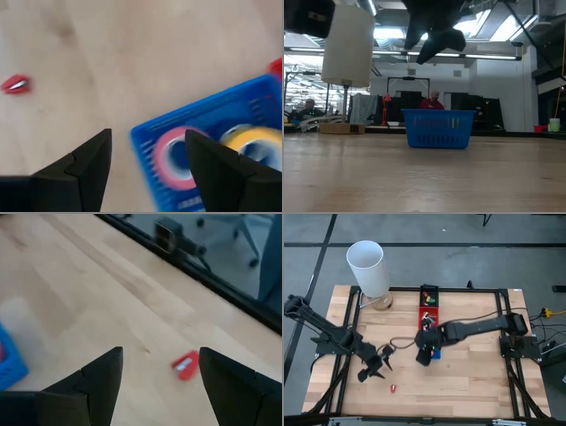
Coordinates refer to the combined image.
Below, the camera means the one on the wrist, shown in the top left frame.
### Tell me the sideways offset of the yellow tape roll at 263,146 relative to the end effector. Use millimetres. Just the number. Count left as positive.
-115

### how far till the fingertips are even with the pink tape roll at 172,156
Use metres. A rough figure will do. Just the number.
0.07

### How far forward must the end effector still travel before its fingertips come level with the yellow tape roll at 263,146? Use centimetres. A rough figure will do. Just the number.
6

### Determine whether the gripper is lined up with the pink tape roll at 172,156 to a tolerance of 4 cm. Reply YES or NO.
NO

